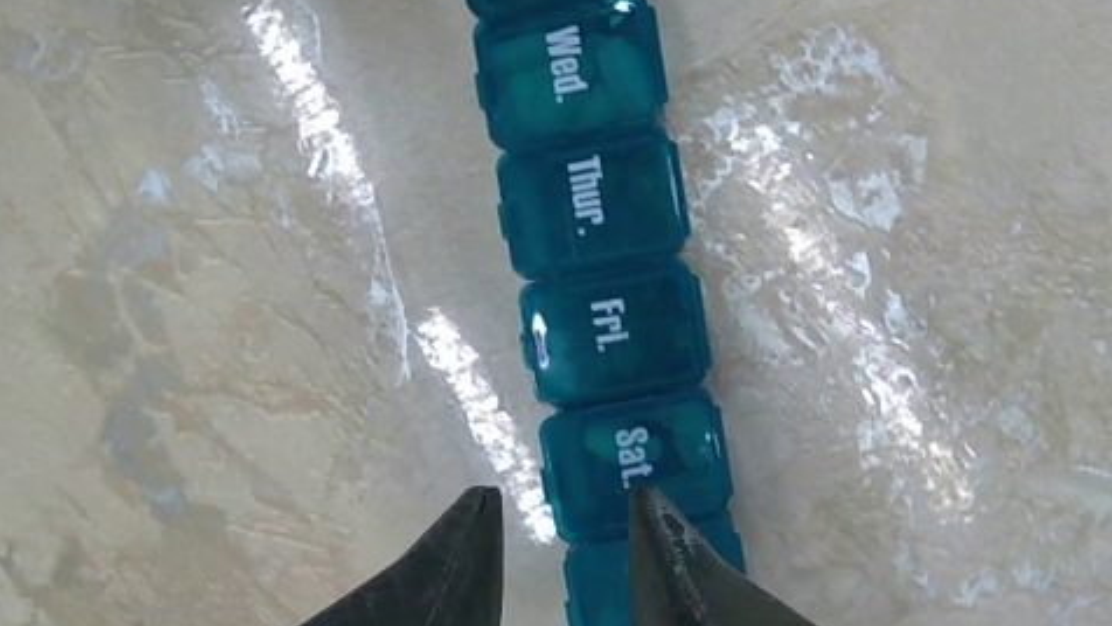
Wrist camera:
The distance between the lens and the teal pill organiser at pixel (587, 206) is 199 mm.
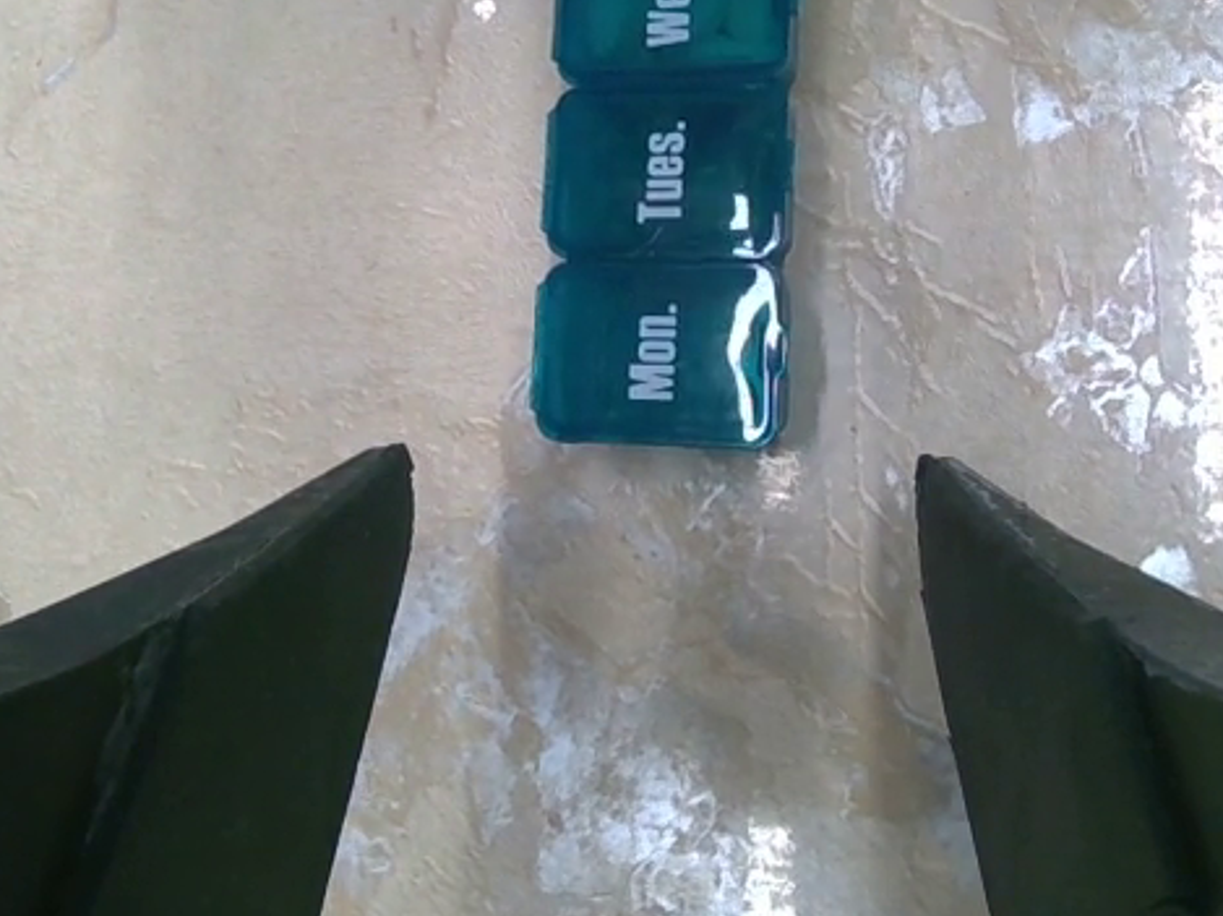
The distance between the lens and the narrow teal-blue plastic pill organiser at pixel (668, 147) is 164 mm.
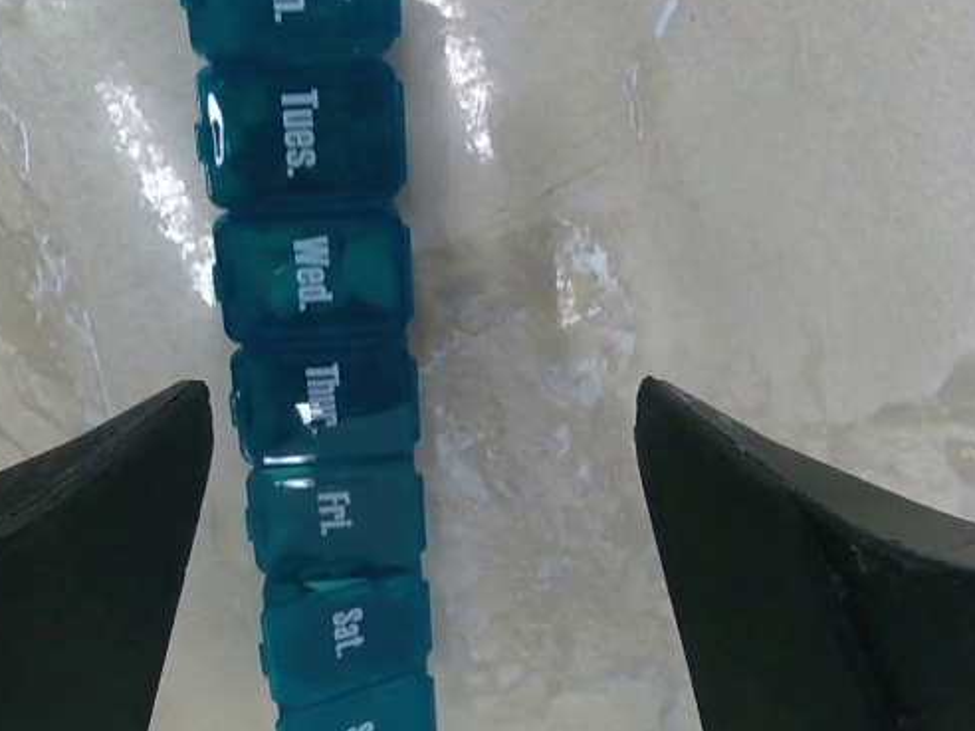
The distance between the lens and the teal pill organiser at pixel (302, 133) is 152 mm.
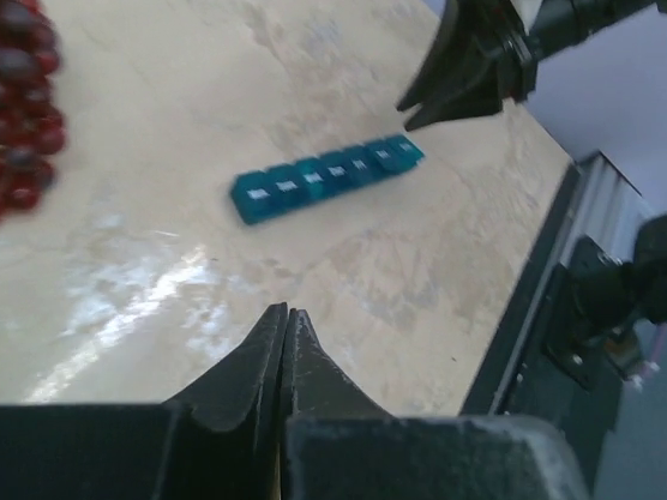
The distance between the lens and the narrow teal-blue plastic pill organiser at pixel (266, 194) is 373 mm.
